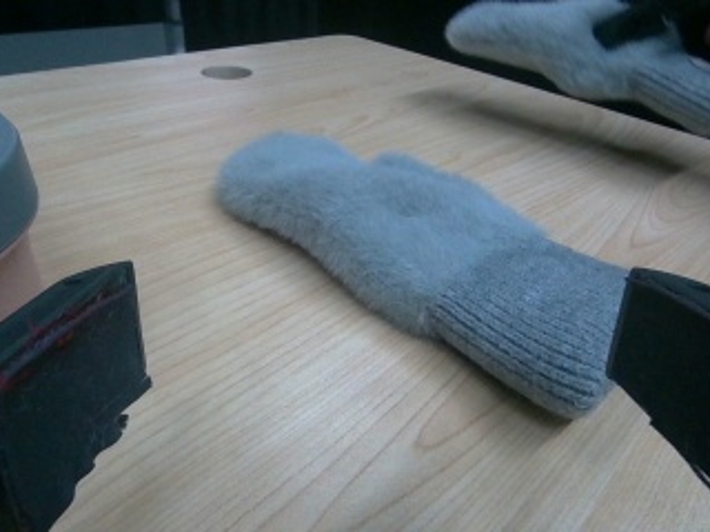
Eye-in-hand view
By my estimate, the surface at (677, 60) is 32.1 centimetres from the camera.
The direct distance between the surface at (569, 422) and the surface at (271, 451) works out to 10.2 centimetres.
The photo places the surface at (271, 451) at a depth of 14.8 centimetres.
Of the surface at (200, 120) and the surface at (236, 342), nearest the camera position is the surface at (236, 342).
